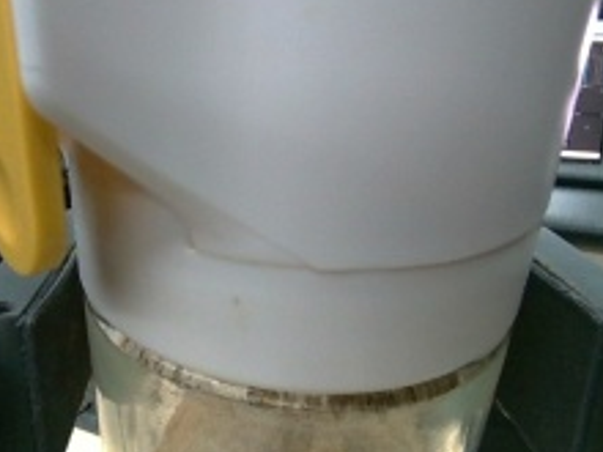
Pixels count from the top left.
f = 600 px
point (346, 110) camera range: 0.047 m.
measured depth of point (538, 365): 0.084 m.
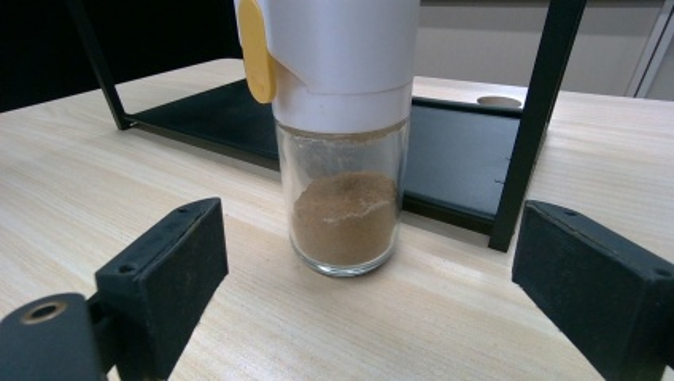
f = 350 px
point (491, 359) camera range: 0.140 m.
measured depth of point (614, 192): 0.242 m.
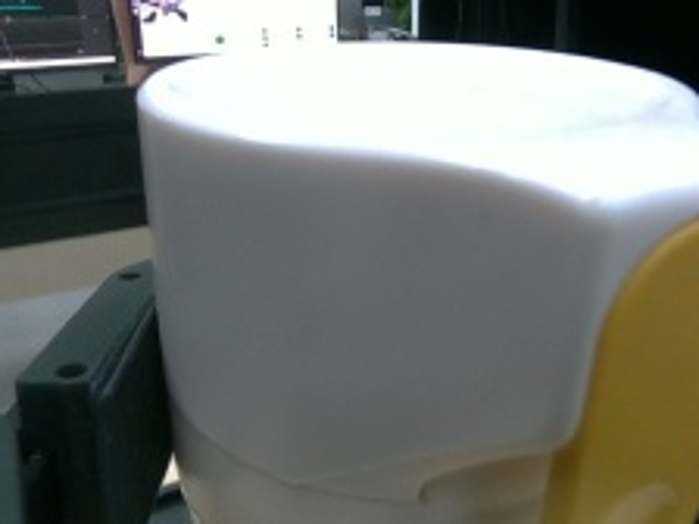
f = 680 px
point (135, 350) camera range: 0.078 m.
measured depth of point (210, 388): 0.069 m.
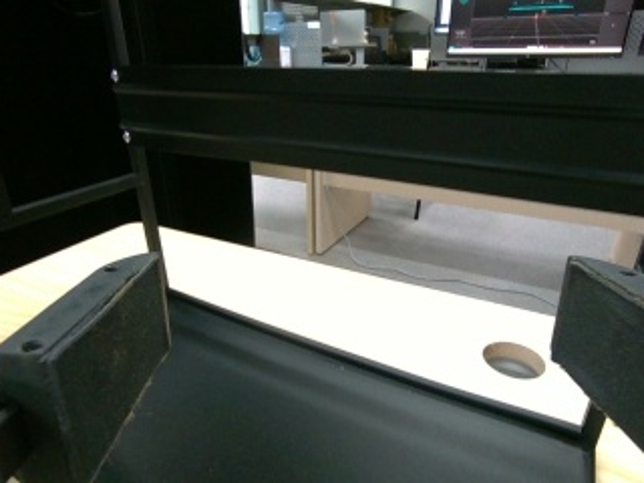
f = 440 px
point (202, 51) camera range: 1.422 m.
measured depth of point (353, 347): 0.340 m.
